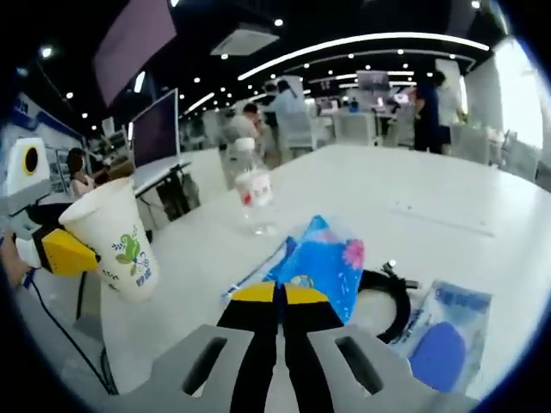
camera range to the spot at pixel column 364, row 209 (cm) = 35.0
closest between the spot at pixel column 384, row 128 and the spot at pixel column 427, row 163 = spot at pixel column 427, row 163
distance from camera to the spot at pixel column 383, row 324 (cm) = 14.2
